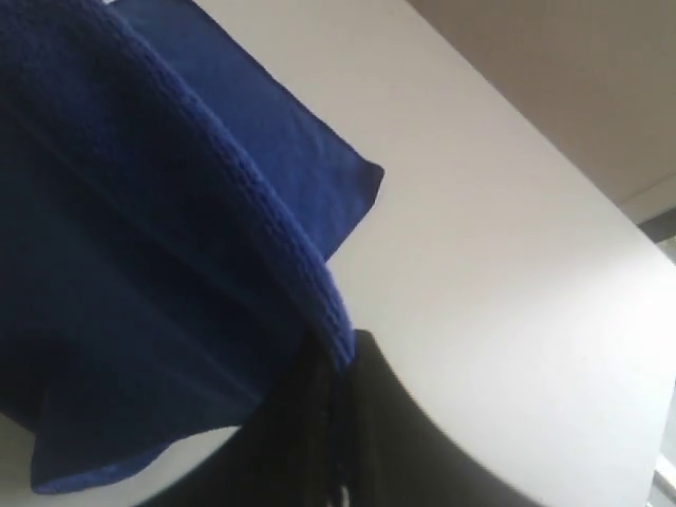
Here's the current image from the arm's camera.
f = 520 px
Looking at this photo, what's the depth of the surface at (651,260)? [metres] 0.642 metres
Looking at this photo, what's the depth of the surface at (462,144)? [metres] 0.589 metres
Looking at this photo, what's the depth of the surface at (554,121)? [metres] 0.921 metres
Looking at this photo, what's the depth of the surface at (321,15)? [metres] 0.582 metres
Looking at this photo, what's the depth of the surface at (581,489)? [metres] 0.457 metres
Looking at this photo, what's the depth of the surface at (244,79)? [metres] 0.494 metres
